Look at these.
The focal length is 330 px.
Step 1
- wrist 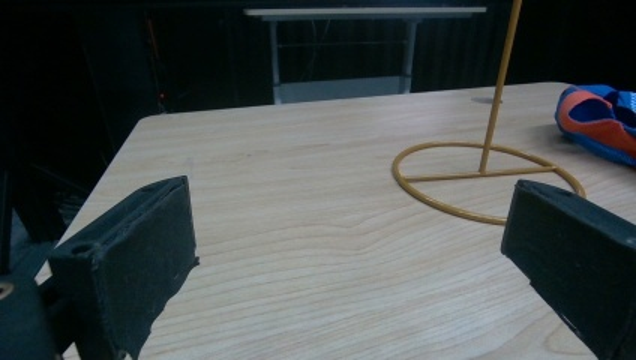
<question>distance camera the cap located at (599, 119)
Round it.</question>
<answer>34 centimeters</answer>
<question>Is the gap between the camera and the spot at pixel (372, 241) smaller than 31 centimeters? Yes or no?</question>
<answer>yes</answer>
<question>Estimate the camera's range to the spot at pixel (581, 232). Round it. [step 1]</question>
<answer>7 centimeters</answer>
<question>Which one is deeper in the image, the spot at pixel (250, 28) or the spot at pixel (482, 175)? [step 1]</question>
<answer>the spot at pixel (250, 28)</answer>
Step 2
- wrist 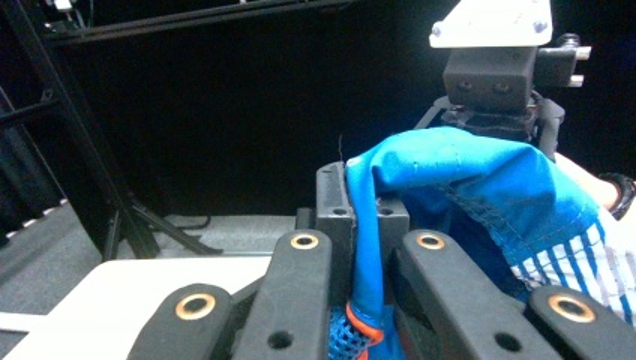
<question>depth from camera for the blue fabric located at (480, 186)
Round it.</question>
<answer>9 centimeters</answer>
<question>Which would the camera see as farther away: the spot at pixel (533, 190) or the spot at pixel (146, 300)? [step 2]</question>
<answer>the spot at pixel (146, 300)</answer>
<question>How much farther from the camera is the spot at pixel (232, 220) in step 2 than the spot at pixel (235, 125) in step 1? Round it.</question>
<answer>128 centimeters</answer>
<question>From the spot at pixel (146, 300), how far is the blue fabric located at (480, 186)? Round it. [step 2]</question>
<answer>53 centimeters</answer>
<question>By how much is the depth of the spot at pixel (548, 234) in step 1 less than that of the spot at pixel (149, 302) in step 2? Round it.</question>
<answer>40 centimeters</answer>
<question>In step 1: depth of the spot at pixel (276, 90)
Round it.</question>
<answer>167 centimeters</answer>
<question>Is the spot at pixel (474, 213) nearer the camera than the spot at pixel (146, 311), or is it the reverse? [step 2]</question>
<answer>the spot at pixel (474, 213)</answer>
